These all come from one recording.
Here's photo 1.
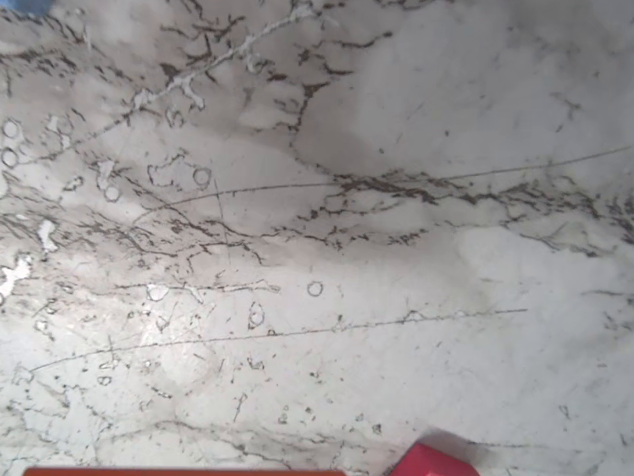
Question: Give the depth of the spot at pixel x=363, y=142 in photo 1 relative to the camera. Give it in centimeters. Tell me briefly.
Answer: 15.4 centimeters from the camera.

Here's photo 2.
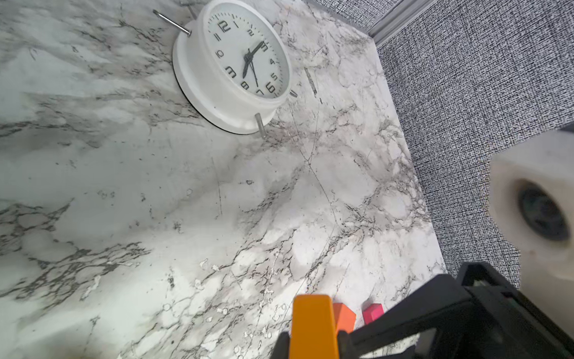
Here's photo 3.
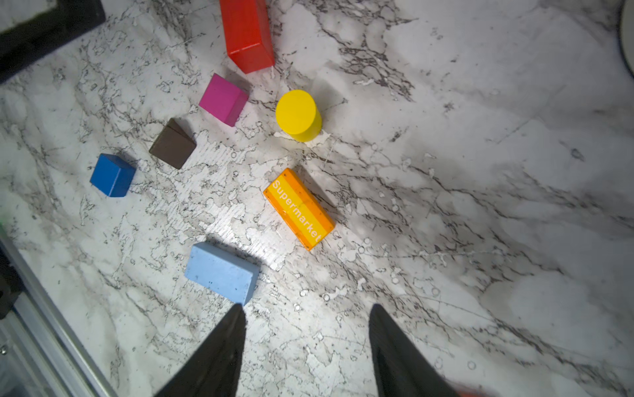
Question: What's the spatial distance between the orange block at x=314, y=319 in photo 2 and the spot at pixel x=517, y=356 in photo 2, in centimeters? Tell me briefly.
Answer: Approximately 8.2 centimeters.

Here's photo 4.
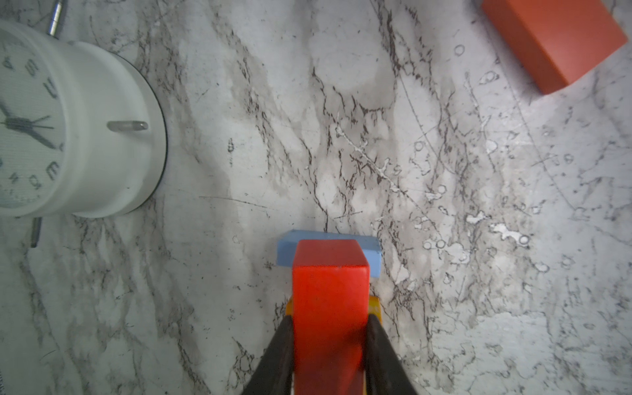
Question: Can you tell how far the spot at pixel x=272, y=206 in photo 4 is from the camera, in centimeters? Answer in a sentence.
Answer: Its depth is about 15.8 centimeters.

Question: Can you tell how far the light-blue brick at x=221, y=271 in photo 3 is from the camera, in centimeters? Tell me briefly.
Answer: Maybe 18.7 centimeters.

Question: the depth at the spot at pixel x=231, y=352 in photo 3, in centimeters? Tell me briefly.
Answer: Around 7.9 centimeters.

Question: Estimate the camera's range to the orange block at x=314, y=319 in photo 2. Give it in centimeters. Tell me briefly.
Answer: 8.1 centimeters or so.

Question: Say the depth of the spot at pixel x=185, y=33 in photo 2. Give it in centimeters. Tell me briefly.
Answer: Maybe 24.8 centimeters.

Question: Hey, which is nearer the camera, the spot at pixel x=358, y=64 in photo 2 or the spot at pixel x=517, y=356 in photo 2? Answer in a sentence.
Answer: That's the spot at pixel x=517, y=356 in photo 2.

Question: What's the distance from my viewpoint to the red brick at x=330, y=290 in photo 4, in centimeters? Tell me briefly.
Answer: Estimated at 8.2 centimeters.

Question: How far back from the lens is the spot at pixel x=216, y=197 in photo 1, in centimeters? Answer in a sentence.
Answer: I'd estimate 14.7 centimeters.

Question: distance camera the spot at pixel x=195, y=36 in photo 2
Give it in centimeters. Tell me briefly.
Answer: About 23.9 centimeters.

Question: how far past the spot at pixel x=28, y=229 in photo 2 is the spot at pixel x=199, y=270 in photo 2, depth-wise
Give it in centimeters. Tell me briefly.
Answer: 5.1 centimeters more distance.

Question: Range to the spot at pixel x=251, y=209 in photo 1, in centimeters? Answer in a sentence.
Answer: It's 15.2 centimeters away.

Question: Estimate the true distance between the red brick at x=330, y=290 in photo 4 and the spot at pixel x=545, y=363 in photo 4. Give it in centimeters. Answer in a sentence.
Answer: It's about 16.5 centimeters.

